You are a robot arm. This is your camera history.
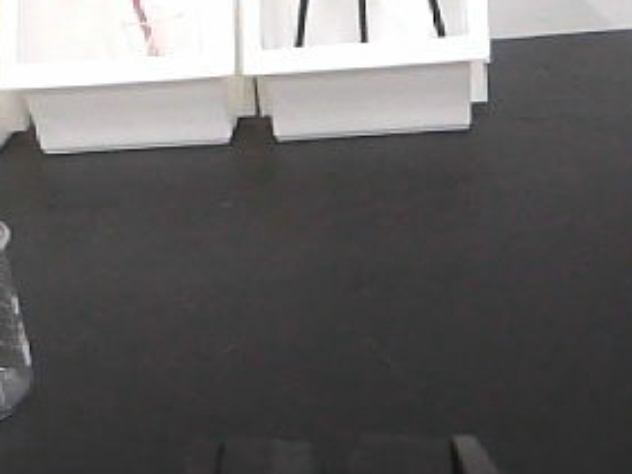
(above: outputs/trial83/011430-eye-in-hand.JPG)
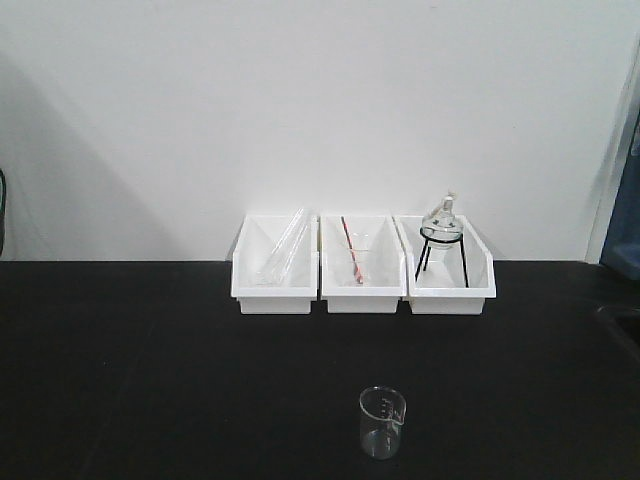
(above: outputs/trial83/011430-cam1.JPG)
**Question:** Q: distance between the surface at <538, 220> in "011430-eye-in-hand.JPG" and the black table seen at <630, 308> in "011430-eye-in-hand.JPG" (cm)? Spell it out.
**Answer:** ten centimetres

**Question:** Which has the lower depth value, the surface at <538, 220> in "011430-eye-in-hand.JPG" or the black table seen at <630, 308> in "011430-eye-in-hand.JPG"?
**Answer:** the black table seen at <630, 308> in "011430-eye-in-hand.JPG"

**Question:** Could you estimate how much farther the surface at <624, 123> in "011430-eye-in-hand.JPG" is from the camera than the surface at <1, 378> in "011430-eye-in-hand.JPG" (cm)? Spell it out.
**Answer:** twenty-five centimetres

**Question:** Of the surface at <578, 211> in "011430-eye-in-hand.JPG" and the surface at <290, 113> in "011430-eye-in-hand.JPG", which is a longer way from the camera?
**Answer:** the surface at <290, 113> in "011430-eye-in-hand.JPG"

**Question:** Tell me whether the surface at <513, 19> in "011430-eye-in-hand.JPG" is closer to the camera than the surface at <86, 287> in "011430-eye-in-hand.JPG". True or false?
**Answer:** false

